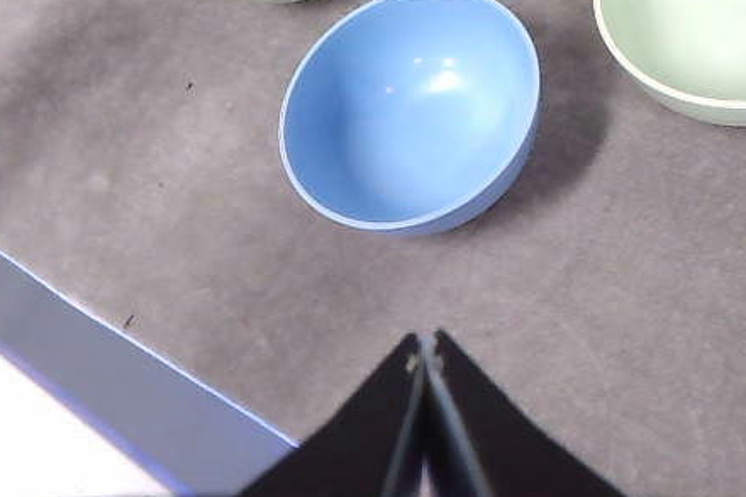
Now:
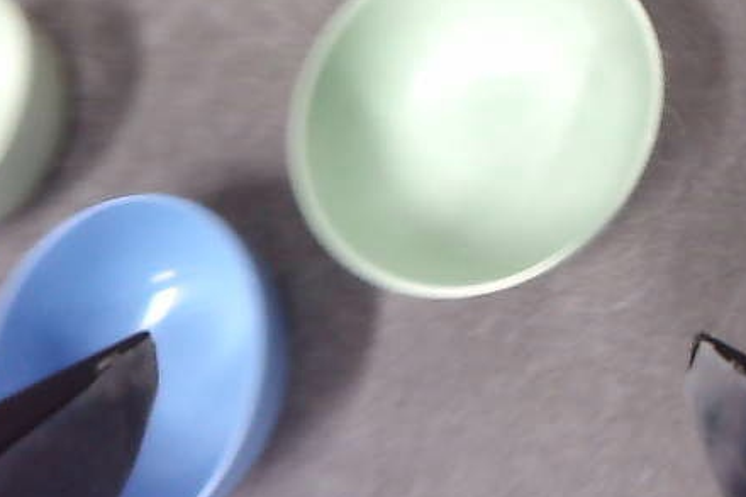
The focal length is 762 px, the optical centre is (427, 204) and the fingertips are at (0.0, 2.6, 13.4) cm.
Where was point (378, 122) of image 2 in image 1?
out of view
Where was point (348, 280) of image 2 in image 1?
[587, 110]
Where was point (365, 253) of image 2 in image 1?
[634, 69]
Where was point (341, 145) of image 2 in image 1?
out of view
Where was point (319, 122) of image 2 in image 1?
out of view
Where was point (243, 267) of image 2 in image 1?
[532, 57]
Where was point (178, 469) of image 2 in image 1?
[406, 196]
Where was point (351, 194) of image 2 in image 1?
[626, 30]
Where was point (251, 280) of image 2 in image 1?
[536, 69]
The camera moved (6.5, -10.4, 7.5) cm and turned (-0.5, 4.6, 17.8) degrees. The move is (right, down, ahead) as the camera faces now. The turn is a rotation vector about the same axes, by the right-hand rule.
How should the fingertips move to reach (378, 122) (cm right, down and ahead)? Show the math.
Same point in image 1: out of view, so can't triangulate
Estimated depth ≈ 32.9 cm
Right of the camera = (x - centre x) · depth / focal length = (378 - 427) · 32.9 / 762 = -2.1 cm
Down from the camera = (y - centre y) · depth / focal length = (122 - 204) · 32.9 / 762 = -3.5 cm
Offset = (right, down, depth) - fingertips = (-2.1, -3.5, 32.9) - (0.0, 2.6, 13.4) = (-2.1, -6.1, 19.5) cm
Would closing now pinch that exact spot? no
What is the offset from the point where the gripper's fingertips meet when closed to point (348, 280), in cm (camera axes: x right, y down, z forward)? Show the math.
Same point in image 1: (587, 110)
Lens distortion: small
With the camera's turn undone = (587, 110) rotated by (0.5, -4.6, -17.8) degrees = (488, 70)
Parallax in y = 70 - 280 = -210 px
Pixels from centre = 70 - 204 = -134 px
Depth = (focal length · move down - pixels from centre · move ahead) / parallax = (762 · (-10.4) - (-134) · 7.5) / (-210) = (-7924.8 - (-1005)) / (-210) = -6919.8 / (-210) = 33.0 cm
Right of the camera = (x - centre x) · depth / focal length = (348 - 427) · 33.0 / 762 = -3.4 cm
Down from the camera = (y - centre y) · depth / focal length = (280 - 204) · 33.0 / 762 = 3.3 cm
Offset = (right, down, depth) - fingertips = (-3.4, 3.3, 33.0) - (0.0, 2.6, 13.4) = (-3.4, 0.7, 19.6) cm
Would closing now pinch that exact spot? no
